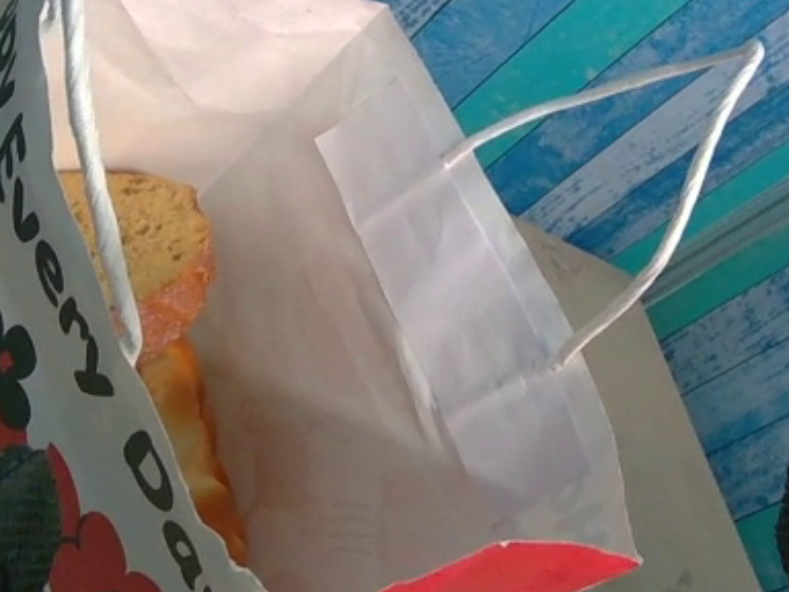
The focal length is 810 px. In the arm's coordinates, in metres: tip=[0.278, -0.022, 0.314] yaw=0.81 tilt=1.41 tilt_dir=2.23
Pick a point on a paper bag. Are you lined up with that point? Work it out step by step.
Paper bag: at (424, 471)
Spot straight below the gripper: below the picture
Offset right in the picture ≈ 0.107 m
Offset up in the picture ≈ 0.101 m
Picture right, in the arm's axes = (cos(yaw), sin(yaw)) = (cos(0.81), sin(0.81)) = (0.689, 0.724)
Picture up, in the arm's axes = (-sin(yaw), cos(yaw)) = (-0.724, 0.689)
Move = offset right × picture right + offset up × picture up = 0.107 × (0.689, 0.724) + 0.101 × (-0.724, 0.689) = (0.001, 0.147) m
New position = tip + move = (0.278, -0.022) + (0.001, 0.147) = (0.279, 0.125) m
Distance to move = √(0.001² + 0.147²) = 0.147 m
Lined up (within 0.02 m)? 0.147 ≥ 0.02, so no
